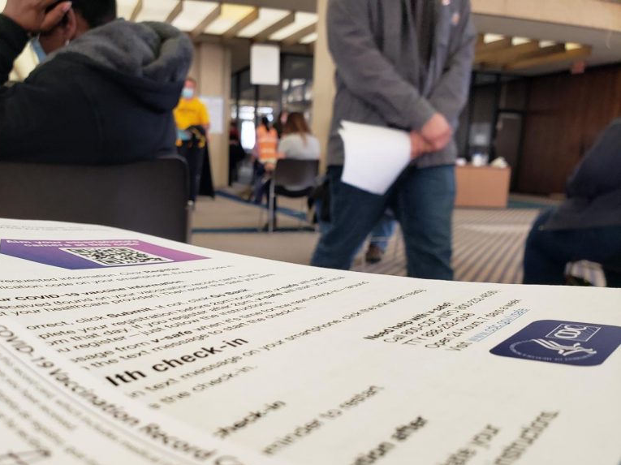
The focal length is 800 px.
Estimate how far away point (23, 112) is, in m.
1.96
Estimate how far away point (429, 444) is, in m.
0.87
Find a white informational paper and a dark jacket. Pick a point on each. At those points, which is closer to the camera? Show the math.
White informational paper: at (373, 156), depth ≈ 228.6 cm
Dark jacket: at (62, 97), depth ≈ 199.8 cm
Depths: 199.8 < 228.6
Answer: dark jacket
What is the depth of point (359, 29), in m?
2.43
